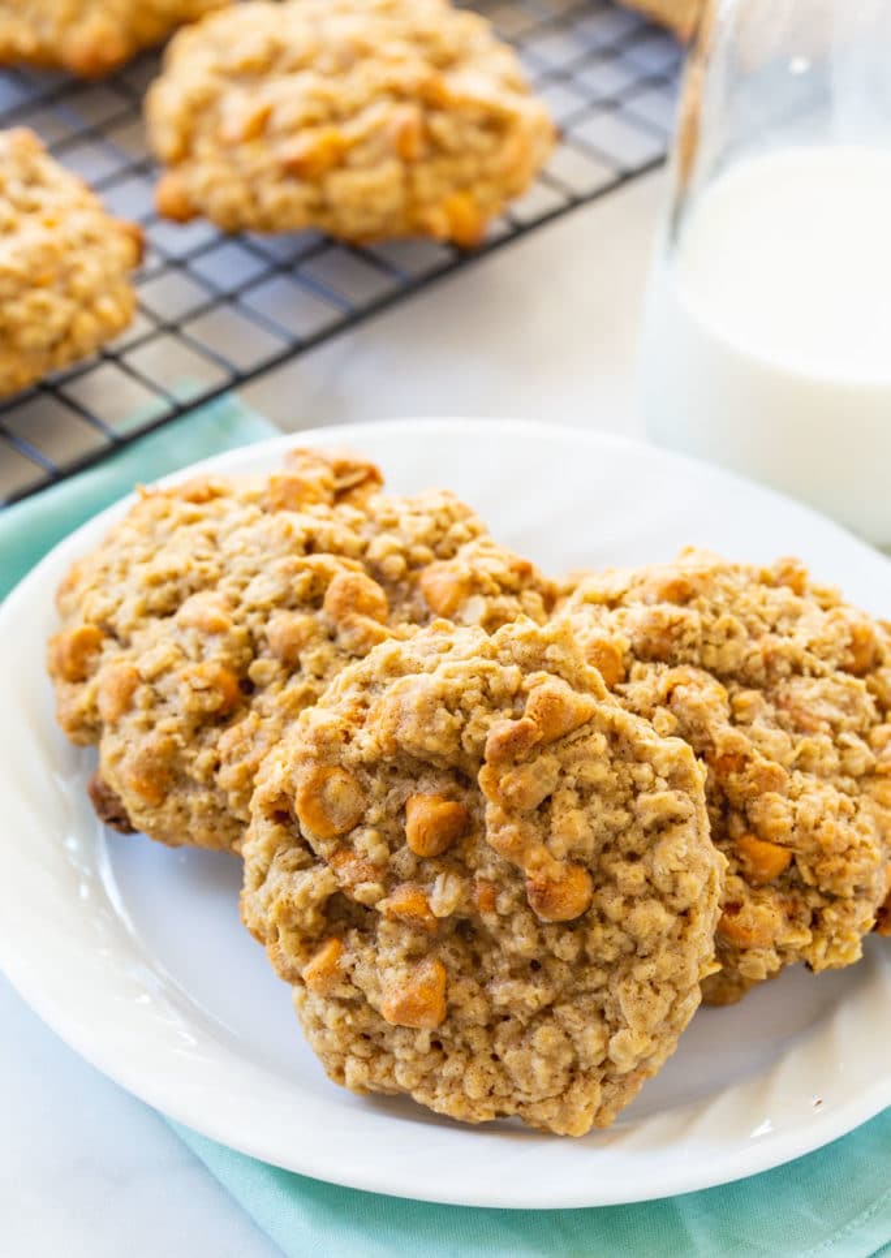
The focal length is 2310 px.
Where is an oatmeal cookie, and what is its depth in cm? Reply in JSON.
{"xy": [485, 878], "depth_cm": 33.3}
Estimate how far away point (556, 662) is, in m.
0.33
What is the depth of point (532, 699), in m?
0.33
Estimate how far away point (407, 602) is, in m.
0.38
